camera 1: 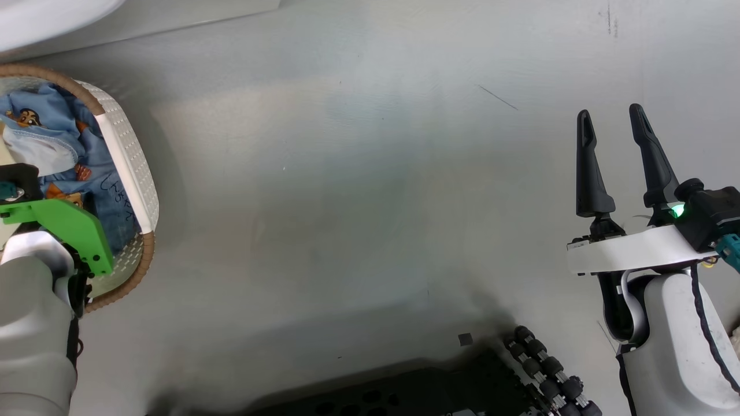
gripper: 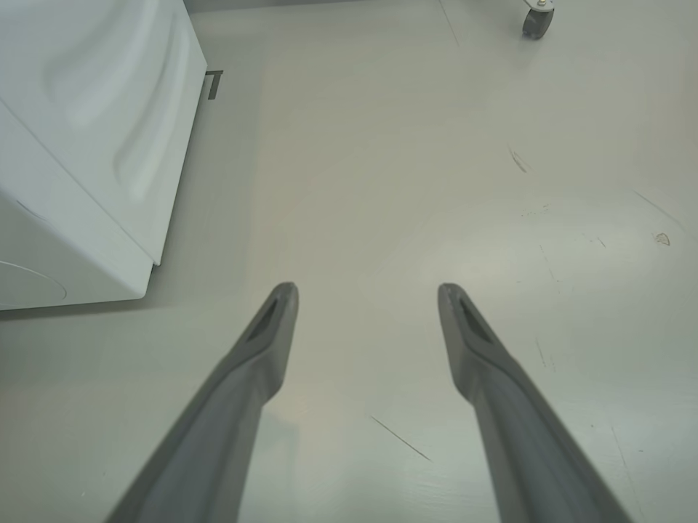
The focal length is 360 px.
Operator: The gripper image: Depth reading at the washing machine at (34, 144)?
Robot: The z-distance from the camera to the washing machine at (34, 144) is 0.263 metres.
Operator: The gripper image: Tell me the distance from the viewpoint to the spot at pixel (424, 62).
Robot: The distance from the camera to the spot at pixel (424, 62) is 0.681 metres.
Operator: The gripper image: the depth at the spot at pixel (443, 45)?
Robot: The camera sees the spot at pixel (443, 45) at a depth of 0.711 metres.
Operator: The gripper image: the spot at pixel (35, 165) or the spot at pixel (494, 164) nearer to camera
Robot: Of the spot at pixel (35, 165) and the spot at pixel (494, 164), the camera is closer to the spot at pixel (35, 165).
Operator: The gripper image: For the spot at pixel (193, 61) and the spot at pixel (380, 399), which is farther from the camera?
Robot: Checking the spot at pixel (193, 61) against the spot at pixel (380, 399), the farther from the camera turns out to be the spot at pixel (193, 61).
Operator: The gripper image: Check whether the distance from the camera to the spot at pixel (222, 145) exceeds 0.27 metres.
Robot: yep
